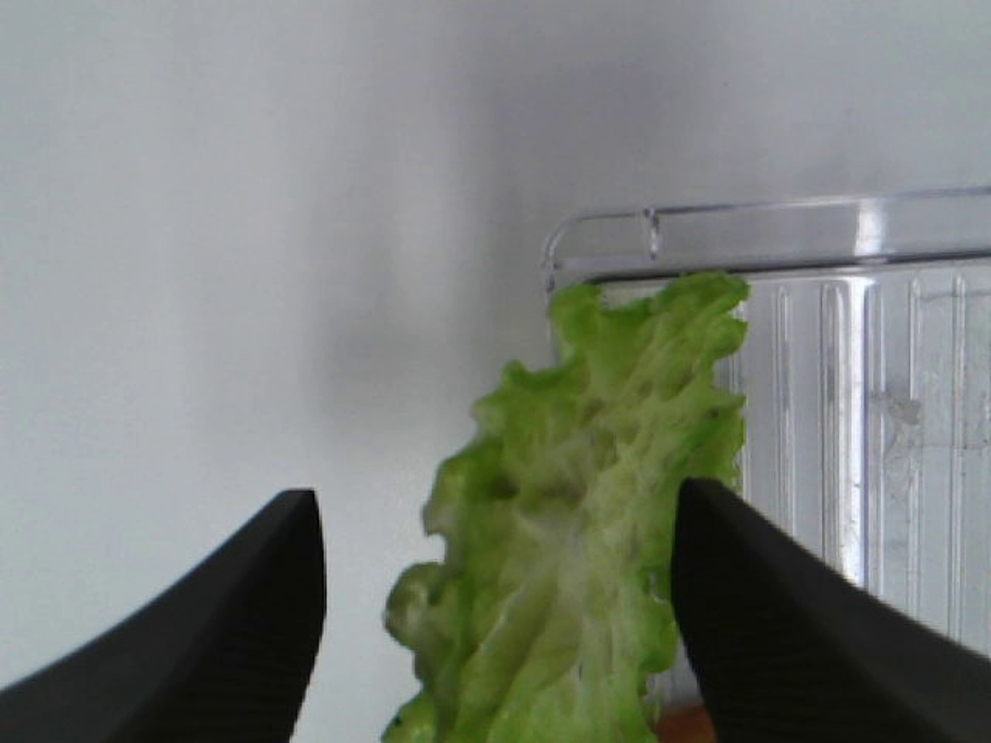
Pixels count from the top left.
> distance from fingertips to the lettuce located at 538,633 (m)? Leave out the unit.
0.021
